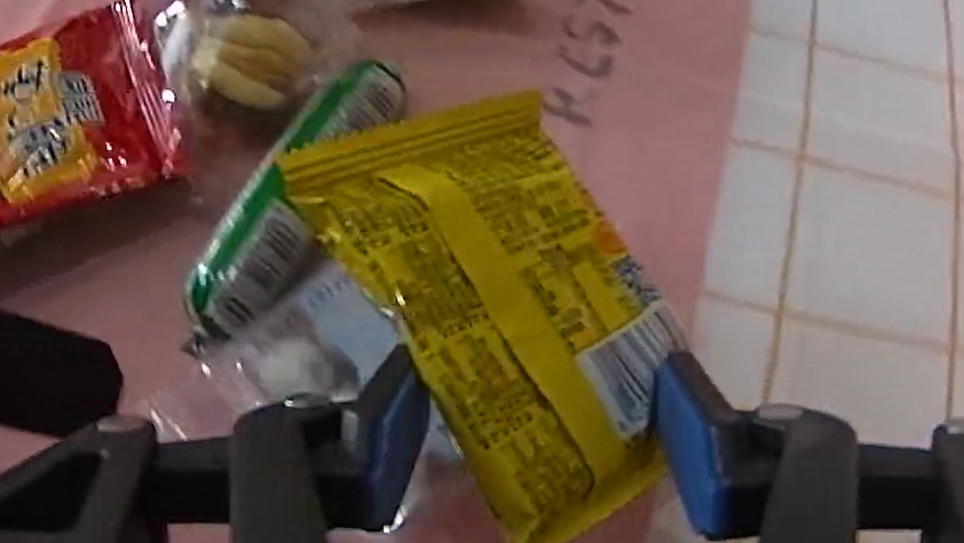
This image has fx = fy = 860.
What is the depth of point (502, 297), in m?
0.14
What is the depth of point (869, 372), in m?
0.20
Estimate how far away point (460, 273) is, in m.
0.13
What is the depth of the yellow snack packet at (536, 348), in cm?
14.1
